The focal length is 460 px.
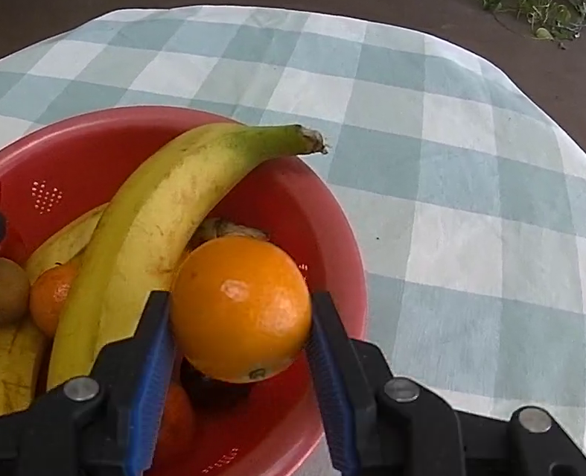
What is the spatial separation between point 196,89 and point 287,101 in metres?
0.068

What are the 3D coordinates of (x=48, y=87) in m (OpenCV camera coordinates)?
(-0.193, -0.118, 0.312)

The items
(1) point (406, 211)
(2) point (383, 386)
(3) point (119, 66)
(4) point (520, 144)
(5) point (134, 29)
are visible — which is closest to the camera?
(2) point (383, 386)

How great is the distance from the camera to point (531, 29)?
4.400 ft

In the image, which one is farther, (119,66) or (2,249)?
(119,66)

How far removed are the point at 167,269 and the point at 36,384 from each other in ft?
0.255

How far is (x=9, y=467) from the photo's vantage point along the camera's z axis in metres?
0.061

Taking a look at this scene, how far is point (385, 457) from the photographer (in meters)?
0.070

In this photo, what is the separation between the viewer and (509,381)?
0.630ft

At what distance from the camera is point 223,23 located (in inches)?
14.46

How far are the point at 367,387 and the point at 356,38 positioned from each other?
34.0cm

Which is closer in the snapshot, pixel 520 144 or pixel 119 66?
pixel 520 144

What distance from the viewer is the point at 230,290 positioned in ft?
0.338

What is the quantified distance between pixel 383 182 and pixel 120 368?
207mm

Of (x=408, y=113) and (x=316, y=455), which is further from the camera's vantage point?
(x=408, y=113)

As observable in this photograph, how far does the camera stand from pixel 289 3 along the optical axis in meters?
1.363

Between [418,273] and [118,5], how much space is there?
1583mm

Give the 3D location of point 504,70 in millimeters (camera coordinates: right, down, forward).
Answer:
(639, -471, 1183)

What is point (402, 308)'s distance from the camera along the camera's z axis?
0.215 m

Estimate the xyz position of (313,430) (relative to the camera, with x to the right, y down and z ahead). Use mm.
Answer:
(7, 58, 129)

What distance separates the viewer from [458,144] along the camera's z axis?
285mm

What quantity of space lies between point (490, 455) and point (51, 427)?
76 millimetres

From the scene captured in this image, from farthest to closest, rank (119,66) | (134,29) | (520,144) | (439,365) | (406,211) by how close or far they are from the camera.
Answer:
(134,29) > (119,66) > (520,144) > (406,211) > (439,365)
